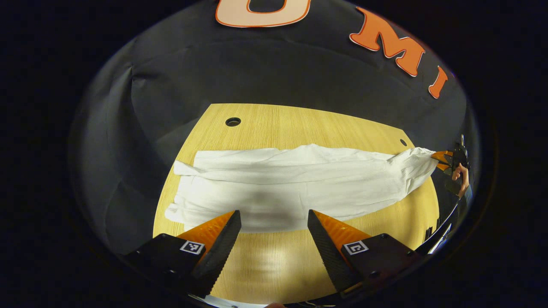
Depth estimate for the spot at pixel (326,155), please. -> About 0.386 metres.
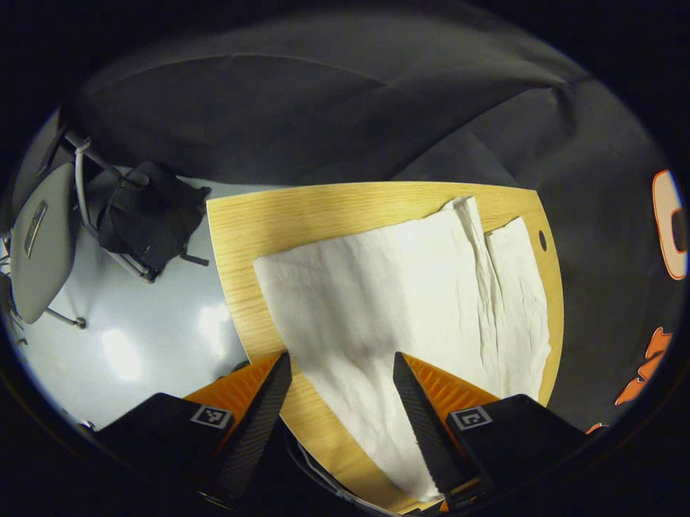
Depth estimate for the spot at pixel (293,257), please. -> About 0.161 metres.
